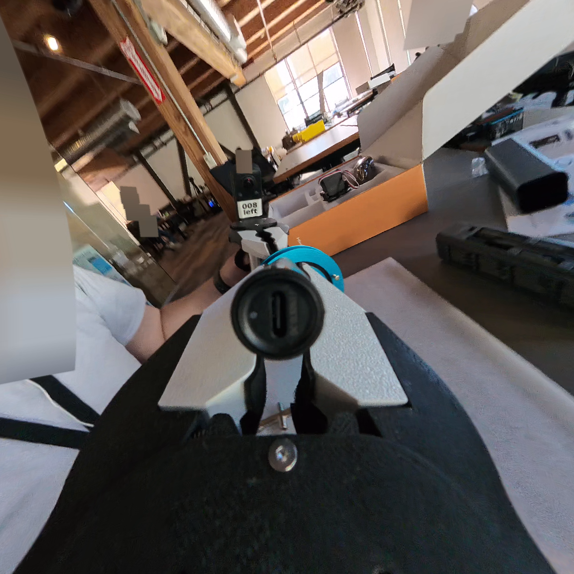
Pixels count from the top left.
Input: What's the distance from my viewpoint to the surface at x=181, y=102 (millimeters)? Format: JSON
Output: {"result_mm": 2214}
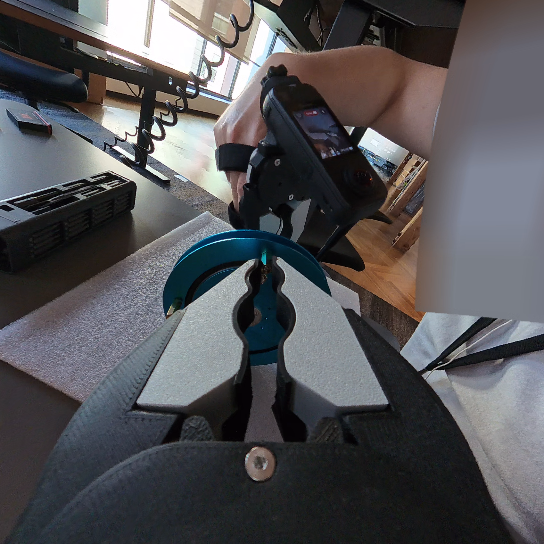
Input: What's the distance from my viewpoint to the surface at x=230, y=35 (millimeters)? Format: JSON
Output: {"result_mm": 4433}
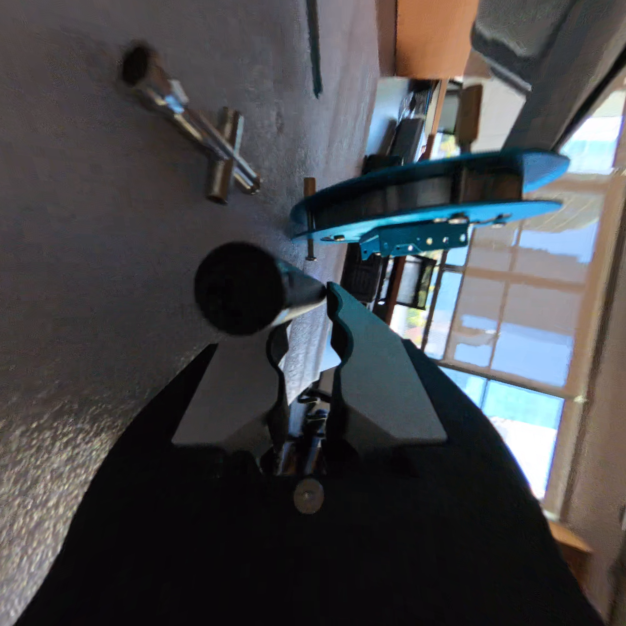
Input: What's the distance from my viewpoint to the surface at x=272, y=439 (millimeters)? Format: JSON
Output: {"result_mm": 73}
